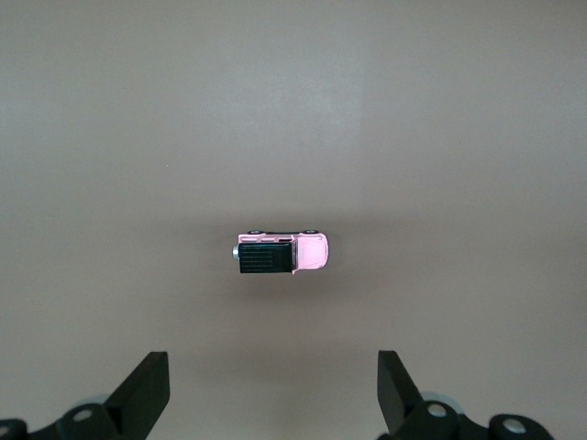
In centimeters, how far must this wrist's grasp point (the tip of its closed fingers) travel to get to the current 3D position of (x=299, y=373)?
43.8

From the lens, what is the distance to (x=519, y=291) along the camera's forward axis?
53.6cm

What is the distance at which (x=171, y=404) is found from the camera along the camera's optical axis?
575mm

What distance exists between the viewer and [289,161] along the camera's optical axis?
50.2cm

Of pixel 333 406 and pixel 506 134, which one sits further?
pixel 333 406

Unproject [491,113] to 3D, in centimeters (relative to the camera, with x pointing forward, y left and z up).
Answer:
(48.7, -26.9, 15.3)

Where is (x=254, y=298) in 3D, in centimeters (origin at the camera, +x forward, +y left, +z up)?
(54.2, 6.4, -11.3)

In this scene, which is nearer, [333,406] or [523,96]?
[523,96]

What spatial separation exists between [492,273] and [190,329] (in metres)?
0.470

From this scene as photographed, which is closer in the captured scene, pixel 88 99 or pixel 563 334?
pixel 88 99

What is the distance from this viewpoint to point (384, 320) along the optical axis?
0.546 metres

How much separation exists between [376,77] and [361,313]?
0.343m

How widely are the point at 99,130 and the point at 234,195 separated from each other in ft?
0.684

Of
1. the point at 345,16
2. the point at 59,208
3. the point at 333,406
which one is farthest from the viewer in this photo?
the point at 333,406

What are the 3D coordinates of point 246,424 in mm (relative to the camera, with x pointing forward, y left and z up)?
(583, 83, -332)

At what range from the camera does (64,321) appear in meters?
0.551

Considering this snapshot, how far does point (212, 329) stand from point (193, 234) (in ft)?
0.503

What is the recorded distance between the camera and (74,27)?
0.470 m

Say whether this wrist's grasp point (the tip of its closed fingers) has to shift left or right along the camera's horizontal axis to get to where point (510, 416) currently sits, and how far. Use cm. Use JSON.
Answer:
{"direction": "right", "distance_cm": 7.2}

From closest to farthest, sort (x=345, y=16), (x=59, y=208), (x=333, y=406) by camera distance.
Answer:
(x=345, y=16)
(x=59, y=208)
(x=333, y=406)

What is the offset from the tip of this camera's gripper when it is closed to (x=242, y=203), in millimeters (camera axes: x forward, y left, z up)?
(350, 67, 91)

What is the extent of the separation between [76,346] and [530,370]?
28.45 inches

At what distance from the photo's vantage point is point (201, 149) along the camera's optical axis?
500 millimetres

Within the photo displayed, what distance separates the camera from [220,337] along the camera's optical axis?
0.554 meters

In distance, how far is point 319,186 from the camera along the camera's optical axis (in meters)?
0.509

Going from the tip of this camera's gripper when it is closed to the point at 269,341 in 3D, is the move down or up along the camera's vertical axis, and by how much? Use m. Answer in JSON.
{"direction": "down", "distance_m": 0.121}

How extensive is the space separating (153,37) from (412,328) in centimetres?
55.9
